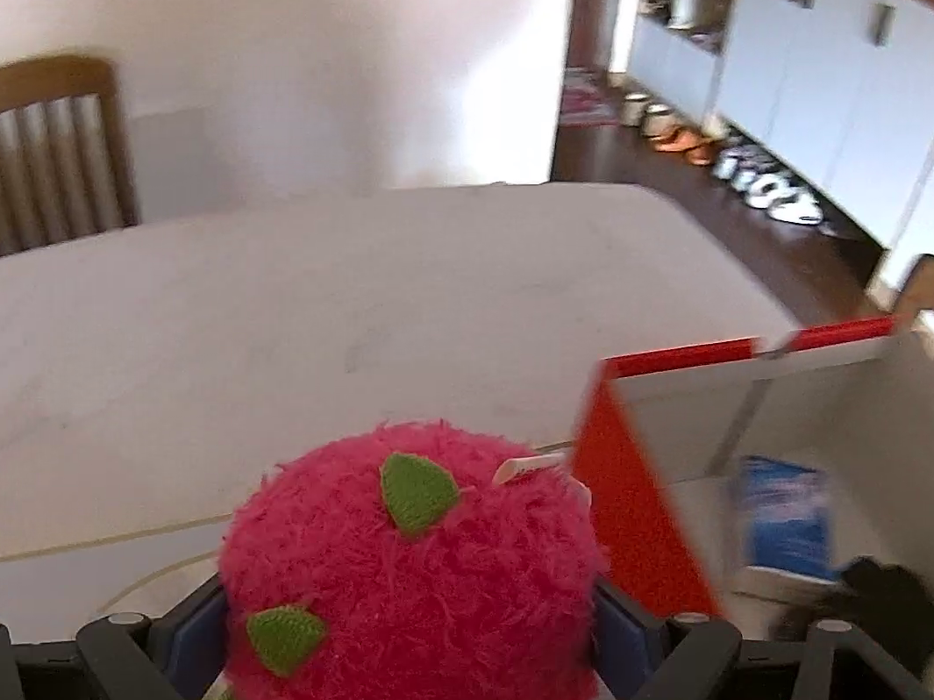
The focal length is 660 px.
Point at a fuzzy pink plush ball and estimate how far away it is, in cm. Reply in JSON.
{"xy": [406, 596], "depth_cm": 10.7}
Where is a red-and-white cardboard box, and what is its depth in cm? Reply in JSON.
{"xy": [923, 438], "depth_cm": 28.8}
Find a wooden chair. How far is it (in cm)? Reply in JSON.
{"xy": [11, 166], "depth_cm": 94.0}
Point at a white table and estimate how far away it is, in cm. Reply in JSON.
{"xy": [152, 367], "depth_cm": 40.3}
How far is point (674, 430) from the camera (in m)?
0.300
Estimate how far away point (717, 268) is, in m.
0.498
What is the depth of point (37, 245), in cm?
106.6
